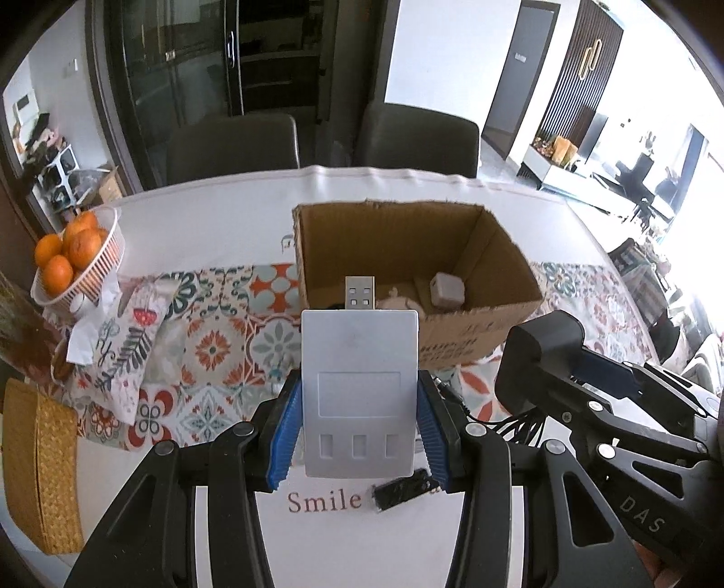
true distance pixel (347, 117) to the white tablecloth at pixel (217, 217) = 1.280 m
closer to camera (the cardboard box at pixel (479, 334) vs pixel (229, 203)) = The cardboard box at pixel (479, 334)
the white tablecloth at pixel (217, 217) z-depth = 0.472 m
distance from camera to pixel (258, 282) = 0.399 m
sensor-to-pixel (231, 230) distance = 0.454 m
